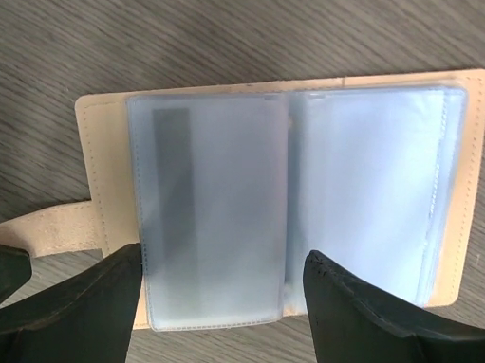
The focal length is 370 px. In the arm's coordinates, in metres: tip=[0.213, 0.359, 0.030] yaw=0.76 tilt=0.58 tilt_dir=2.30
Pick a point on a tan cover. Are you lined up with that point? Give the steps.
Tan cover: at (101, 113)
Spot straight below the gripper: (221, 256)
Gap right in the picture ≈ -0.047 m
Gap up in the picture ≈ 0.055 m
Picture right, in the arm's axes = (cos(yaw), sin(yaw)) = (cos(0.76), sin(0.76)) = (0.725, 0.689)
Picture up, in the arm's axes = (-sin(yaw), cos(yaw)) = (-0.689, 0.725)
Move = gap right × picture right + gap up × picture up = -0.047 × (0.725, 0.689) + 0.055 × (-0.689, 0.725) = (-0.072, 0.007) m
Target = tip + move = (0.213, 0.359) + (-0.072, 0.007) = (0.141, 0.366) m
Length of the move = √((-0.072)² + 0.007²) = 0.072 m
Lined up (within 0.02 m)? 0.072 ≥ 0.02, so no
